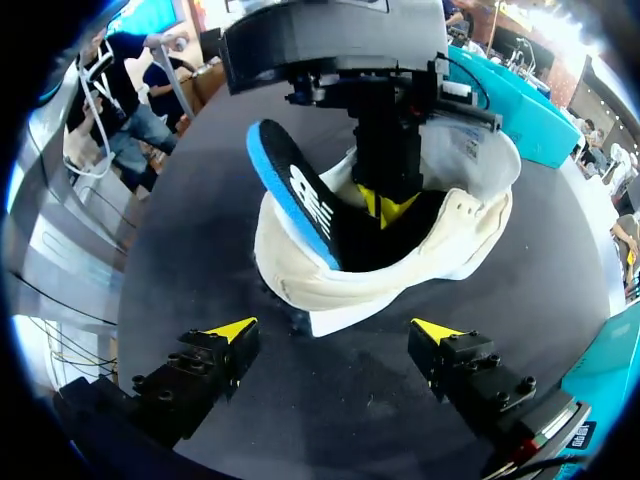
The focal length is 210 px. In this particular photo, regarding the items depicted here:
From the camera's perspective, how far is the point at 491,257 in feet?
0.652

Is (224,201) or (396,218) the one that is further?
(224,201)

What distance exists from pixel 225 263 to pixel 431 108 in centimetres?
22.9

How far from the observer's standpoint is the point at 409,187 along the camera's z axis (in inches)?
4.91

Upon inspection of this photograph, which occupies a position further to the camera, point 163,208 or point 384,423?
point 163,208

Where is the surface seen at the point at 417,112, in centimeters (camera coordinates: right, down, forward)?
(4.3, -6.9, 8.6)

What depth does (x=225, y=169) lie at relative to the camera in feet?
0.902

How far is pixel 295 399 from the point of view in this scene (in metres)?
0.149

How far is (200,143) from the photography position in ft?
1.053

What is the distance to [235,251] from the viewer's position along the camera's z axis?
215 millimetres

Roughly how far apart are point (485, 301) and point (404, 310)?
9.7 centimetres

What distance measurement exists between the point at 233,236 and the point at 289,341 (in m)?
0.133

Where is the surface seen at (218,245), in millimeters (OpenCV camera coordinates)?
(-135, -1, 219)

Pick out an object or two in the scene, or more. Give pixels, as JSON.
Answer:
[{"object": "shoe", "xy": [381, 275]}]

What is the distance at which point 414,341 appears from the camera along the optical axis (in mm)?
94

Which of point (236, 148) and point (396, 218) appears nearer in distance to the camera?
point (396, 218)

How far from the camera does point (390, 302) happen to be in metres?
0.183

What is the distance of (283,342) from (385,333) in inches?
3.65
